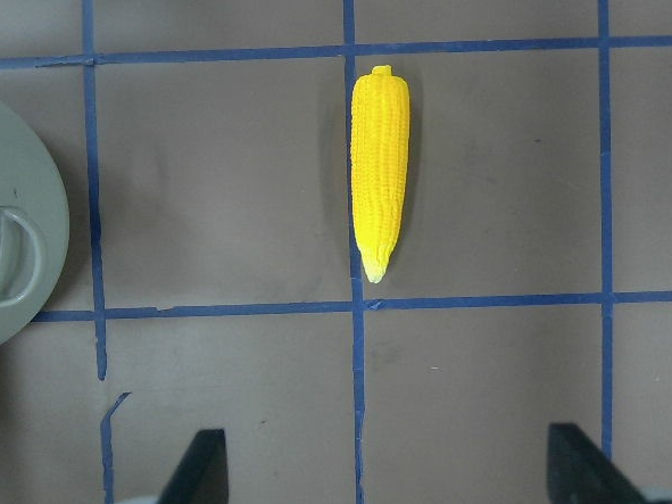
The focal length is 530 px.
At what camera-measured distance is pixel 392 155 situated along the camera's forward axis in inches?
17.56

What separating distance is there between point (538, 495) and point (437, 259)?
0.819 feet

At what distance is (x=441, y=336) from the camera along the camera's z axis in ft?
1.64

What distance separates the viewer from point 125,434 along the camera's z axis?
1.676 feet

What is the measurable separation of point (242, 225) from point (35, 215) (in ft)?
0.55

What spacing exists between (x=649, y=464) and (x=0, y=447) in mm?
628

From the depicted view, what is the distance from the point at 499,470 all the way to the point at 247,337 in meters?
0.27

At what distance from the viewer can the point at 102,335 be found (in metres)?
0.50

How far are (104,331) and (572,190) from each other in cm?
46.1

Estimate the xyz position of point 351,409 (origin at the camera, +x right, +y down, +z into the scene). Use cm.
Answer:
(1.5, 15.0, 50.6)

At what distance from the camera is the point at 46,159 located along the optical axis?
45.2 centimetres

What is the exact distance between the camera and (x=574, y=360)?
0.50 m

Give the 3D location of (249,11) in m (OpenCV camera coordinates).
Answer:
(-0.079, -0.220, 0.484)

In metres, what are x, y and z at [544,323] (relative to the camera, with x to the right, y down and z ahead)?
(0.197, 0.068, 0.498)

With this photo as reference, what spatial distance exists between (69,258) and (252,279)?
0.569 ft

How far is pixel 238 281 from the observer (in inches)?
19.68

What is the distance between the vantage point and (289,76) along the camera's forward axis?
1.599ft

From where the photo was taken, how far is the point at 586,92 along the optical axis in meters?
0.48
